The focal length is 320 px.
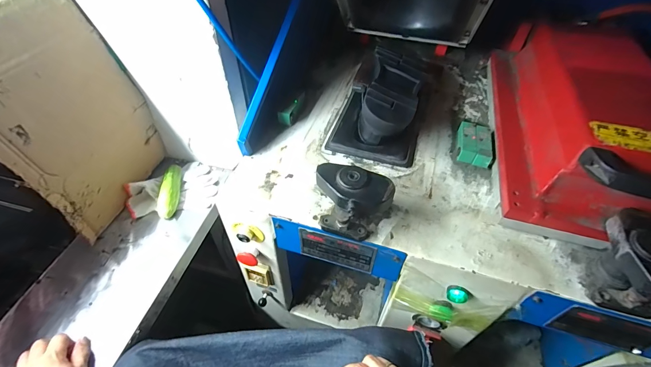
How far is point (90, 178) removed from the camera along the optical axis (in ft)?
1.95

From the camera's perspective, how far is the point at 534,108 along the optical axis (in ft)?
1.81

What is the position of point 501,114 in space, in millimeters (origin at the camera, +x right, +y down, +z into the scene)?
(326, -127, 591)

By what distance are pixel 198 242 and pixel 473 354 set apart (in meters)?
0.65

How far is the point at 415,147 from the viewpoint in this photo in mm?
585

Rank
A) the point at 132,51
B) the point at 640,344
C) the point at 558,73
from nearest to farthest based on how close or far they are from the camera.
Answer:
the point at 640,344 → the point at 558,73 → the point at 132,51

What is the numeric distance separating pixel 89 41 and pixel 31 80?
0.12m

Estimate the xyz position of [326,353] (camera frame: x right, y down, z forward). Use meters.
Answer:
(0.002, 0.261, 0.489)

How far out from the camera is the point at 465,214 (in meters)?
0.49

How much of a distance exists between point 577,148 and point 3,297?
1040mm

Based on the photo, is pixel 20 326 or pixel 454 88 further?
pixel 454 88

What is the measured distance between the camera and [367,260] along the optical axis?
489 millimetres

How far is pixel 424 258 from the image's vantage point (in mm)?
437

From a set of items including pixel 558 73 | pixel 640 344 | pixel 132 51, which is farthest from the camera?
pixel 132 51

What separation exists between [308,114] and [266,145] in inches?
4.71

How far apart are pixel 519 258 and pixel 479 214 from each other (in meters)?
0.08

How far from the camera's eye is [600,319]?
414mm

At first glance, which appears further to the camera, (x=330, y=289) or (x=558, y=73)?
(x=330, y=289)

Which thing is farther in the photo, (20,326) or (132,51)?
(132,51)

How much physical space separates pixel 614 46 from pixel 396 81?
366 mm

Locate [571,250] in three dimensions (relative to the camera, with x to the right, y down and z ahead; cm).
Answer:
(34.7, 9.4, 44.8)

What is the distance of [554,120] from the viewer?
0.49 metres

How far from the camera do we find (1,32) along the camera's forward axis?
1.483 ft
